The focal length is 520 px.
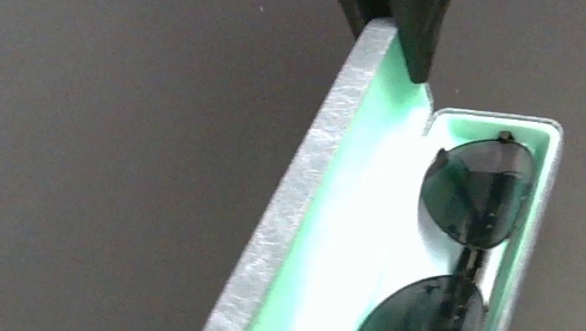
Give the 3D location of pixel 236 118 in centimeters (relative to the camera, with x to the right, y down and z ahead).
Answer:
(-3.8, -3.2, 38.0)

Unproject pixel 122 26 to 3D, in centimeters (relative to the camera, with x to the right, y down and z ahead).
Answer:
(-15.1, -12.4, 50.8)

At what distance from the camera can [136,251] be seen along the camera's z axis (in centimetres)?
34.2

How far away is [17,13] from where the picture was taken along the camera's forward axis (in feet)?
1.97

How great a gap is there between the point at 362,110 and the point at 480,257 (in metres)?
0.08

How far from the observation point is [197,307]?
300 mm

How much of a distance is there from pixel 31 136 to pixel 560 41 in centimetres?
40.9

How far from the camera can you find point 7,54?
556 mm

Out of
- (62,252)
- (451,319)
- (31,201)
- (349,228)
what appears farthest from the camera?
(31,201)

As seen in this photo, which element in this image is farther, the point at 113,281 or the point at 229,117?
the point at 229,117

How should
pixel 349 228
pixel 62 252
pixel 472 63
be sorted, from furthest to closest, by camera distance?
pixel 62 252, pixel 472 63, pixel 349 228

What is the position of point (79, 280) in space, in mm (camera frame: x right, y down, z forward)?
(-135, 74, 348)

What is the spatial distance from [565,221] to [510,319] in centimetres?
5.9

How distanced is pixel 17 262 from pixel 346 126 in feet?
0.94

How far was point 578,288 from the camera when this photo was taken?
22.3cm

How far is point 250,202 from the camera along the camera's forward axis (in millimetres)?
330

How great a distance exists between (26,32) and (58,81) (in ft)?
0.36

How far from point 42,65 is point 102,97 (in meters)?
0.10

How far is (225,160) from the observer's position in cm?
36.0

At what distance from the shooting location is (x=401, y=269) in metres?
0.23

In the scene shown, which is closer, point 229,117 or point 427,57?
point 427,57

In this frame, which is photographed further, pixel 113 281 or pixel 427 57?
pixel 113 281

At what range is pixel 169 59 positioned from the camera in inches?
17.79
